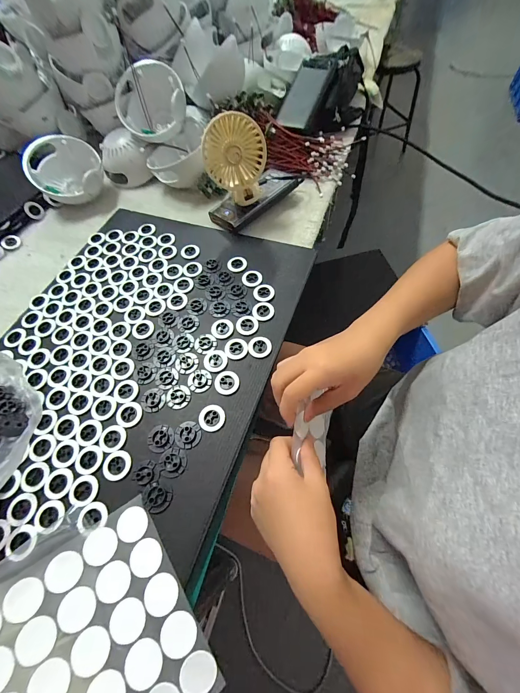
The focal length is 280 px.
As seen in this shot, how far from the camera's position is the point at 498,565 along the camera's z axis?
174mm

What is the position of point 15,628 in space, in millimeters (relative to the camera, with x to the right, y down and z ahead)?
(-190, 219, 221)

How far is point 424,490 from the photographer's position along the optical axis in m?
0.24

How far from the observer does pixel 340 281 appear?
960 millimetres

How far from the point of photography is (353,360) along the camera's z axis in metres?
0.27

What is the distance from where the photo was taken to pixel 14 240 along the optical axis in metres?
0.47

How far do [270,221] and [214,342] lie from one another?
247 millimetres

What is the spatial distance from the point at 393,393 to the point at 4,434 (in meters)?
0.48

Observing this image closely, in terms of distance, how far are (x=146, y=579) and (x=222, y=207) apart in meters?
0.49

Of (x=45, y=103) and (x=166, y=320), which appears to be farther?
(x=45, y=103)

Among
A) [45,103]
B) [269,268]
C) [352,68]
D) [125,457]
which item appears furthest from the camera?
[352,68]

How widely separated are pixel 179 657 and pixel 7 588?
0.492ft

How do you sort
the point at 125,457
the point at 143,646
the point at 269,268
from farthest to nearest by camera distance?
the point at 269,268, the point at 125,457, the point at 143,646

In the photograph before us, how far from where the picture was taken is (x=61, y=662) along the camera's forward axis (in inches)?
8.55

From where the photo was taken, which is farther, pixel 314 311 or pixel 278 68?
pixel 314 311

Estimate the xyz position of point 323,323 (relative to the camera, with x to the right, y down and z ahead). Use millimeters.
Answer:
(204, -72, 907)

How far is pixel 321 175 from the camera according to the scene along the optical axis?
529 millimetres

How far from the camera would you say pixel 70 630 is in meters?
0.23

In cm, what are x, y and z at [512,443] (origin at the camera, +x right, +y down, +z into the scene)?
(17.7, 6.8, 20.0)

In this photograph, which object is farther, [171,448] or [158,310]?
[158,310]

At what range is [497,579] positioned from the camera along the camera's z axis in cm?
17.1

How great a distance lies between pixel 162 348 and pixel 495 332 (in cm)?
34.4

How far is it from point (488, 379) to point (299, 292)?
23.2 cm
